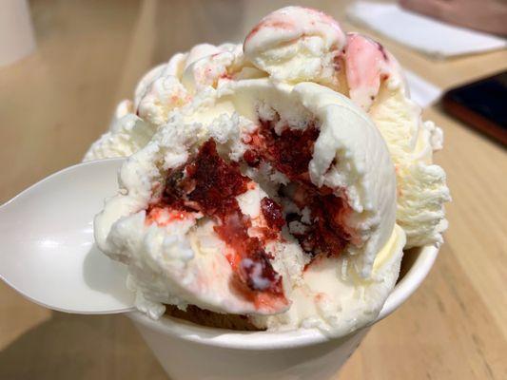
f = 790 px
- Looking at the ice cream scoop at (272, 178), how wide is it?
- About 86 millimeters.
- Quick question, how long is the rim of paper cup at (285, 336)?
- Approximately 79 millimeters.
